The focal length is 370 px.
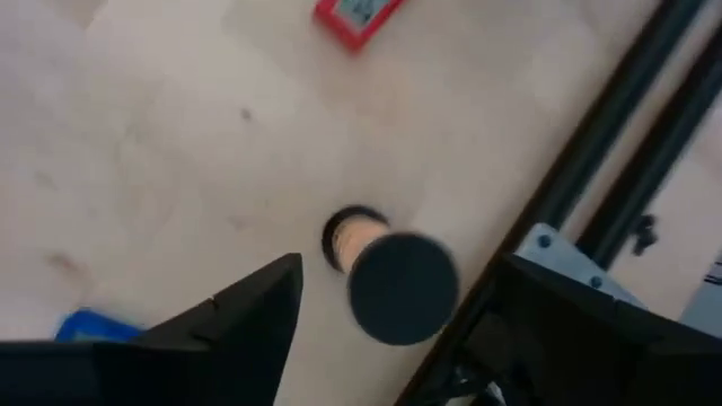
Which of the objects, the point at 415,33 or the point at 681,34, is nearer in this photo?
the point at 415,33

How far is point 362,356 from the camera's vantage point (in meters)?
0.254

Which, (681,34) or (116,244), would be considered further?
(681,34)

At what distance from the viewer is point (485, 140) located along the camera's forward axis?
265 millimetres

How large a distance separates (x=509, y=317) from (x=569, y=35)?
267mm

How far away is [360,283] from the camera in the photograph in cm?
13.6

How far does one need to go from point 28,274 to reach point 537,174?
331 mm

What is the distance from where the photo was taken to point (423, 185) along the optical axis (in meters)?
0.255

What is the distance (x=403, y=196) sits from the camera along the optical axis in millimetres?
252

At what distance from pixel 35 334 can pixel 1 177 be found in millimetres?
87

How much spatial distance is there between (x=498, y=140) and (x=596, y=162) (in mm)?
77

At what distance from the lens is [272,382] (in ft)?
0.273

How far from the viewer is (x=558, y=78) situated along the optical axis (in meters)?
0.277

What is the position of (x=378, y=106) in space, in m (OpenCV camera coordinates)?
(0.011, -0.065, 0.242)

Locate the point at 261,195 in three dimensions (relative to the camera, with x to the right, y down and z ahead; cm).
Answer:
(-6.3, -0.6, 22.7)

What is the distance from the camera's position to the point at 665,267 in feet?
1.035

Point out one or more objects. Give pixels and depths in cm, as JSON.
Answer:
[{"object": "dark hourglass", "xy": [388, 276], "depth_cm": 13.9}]

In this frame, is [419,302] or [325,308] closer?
[419,302]
